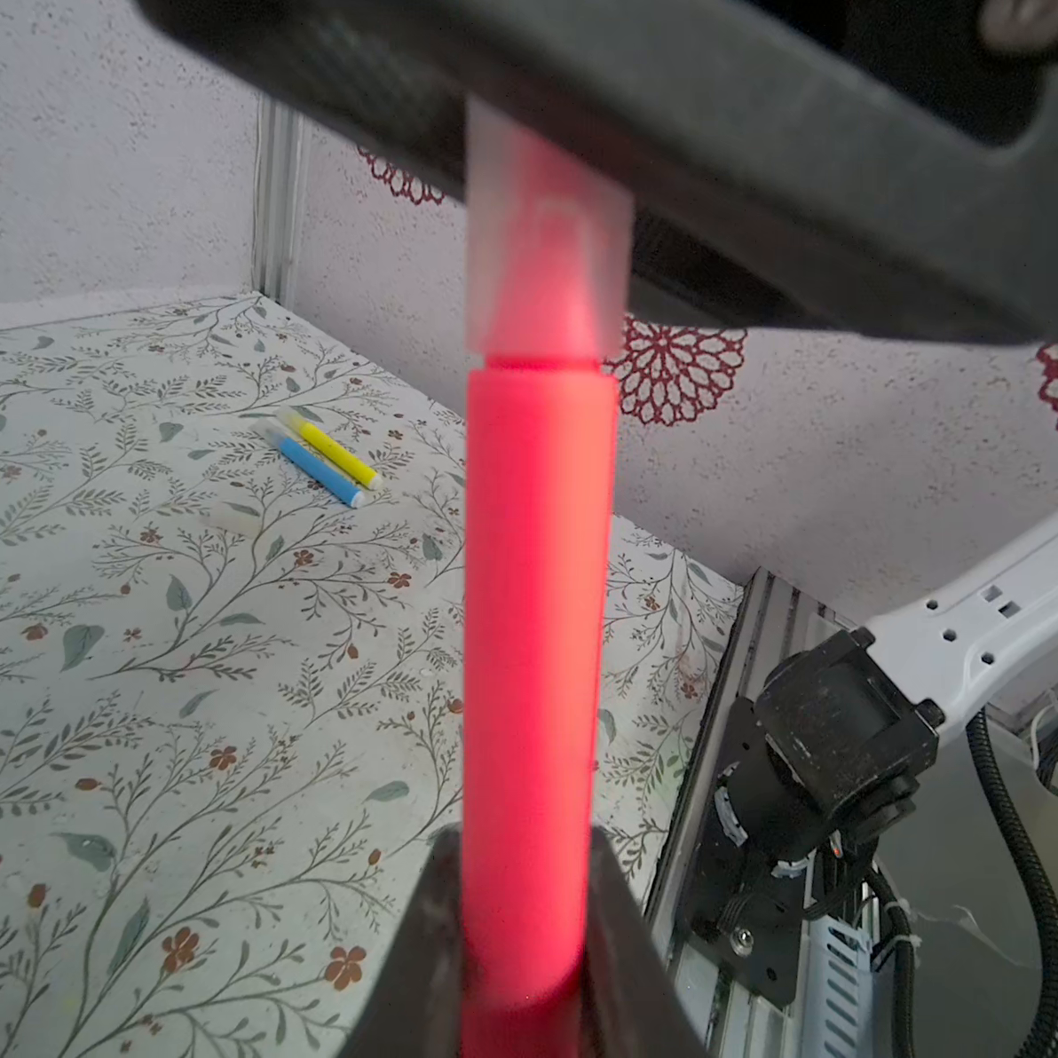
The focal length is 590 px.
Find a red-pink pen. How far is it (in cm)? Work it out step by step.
Location: (543, 449)
Edge pixels: (466, 578), (606, 579)
Apparent size = √((606 - 466)² + (579 - 578)²) = 140 px
Real size ≈ 1.4 cm
Distance from the camera = focal length × real size / apparent size = 590 × 1.4 / 140 = 5.9 cm
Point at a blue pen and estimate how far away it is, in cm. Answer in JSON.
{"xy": [306, 461], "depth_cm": 54.2}
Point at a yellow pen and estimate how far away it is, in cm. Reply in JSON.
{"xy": [359, 471], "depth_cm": 55.0}
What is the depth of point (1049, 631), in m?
0.300
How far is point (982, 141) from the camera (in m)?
0.051
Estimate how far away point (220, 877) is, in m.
0.295
